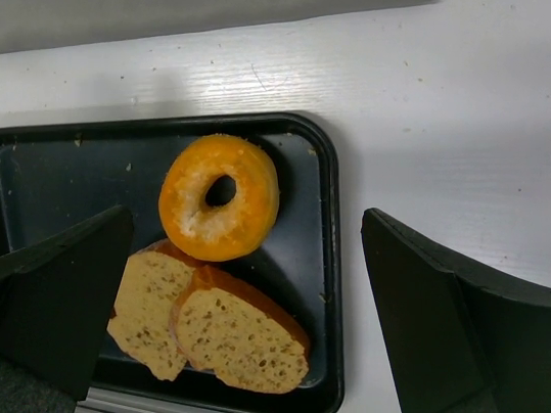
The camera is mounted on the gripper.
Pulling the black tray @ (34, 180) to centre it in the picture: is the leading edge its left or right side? right
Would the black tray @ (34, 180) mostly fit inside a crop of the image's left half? yes
